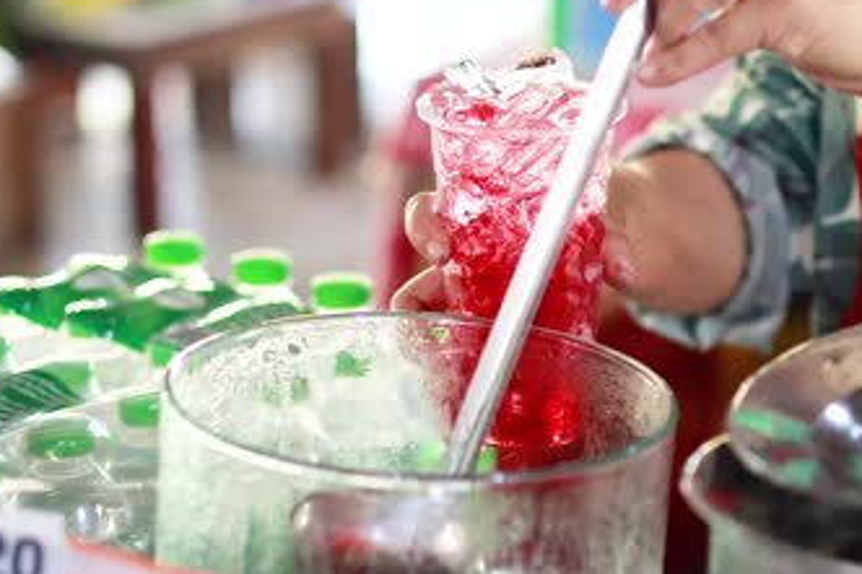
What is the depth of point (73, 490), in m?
1.364
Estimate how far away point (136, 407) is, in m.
1.397
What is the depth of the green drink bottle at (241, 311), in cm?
158.2
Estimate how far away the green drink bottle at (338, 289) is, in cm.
165.7
